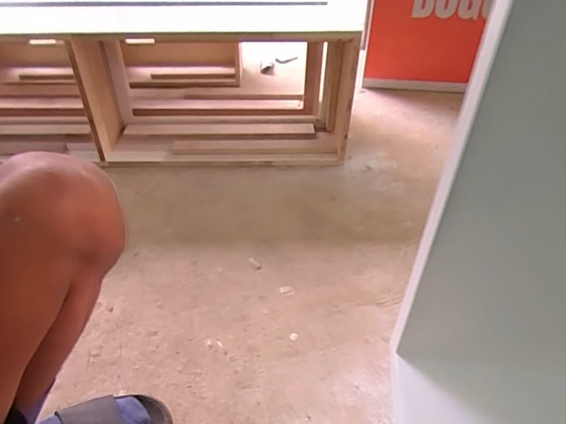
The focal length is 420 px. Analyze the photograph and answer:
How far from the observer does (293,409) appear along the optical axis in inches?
25.29

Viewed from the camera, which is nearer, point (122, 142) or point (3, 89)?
point (122, 142)

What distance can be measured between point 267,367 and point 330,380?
10.3 cm

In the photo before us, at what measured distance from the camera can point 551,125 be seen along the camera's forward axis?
9.51 inches

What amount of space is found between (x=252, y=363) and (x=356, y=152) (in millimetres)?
689

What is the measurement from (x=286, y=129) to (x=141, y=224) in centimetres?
51.9

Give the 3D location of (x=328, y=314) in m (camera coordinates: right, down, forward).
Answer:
(0.083, 0.188, 0.783)

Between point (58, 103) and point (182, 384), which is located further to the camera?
point (58, 103)

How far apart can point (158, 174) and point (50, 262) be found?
2.619ft

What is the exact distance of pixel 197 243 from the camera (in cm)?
88.3

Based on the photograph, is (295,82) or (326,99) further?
(295,82)

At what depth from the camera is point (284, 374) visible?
0.690 meters

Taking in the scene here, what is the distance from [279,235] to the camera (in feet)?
3.074

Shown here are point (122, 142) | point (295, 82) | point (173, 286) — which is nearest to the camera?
point (173, 286)

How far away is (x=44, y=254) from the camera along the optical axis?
1.032 ft

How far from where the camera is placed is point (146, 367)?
2.241 feet

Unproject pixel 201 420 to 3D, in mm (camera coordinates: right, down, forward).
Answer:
(-121, 309, 625)

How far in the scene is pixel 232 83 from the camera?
1.489 m

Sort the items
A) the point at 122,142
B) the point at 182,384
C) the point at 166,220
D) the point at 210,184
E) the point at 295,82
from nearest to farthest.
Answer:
the point at 182,384 → the point at 166,220 → the point at 210,184 → the point at 122,142 → the point at 295,82

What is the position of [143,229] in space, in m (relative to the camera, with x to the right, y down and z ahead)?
(-0.304, 0.038, 0.909)

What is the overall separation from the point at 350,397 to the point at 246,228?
1.381ft

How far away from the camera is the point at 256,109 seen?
1.272 metres

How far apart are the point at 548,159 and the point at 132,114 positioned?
1162 millimetres
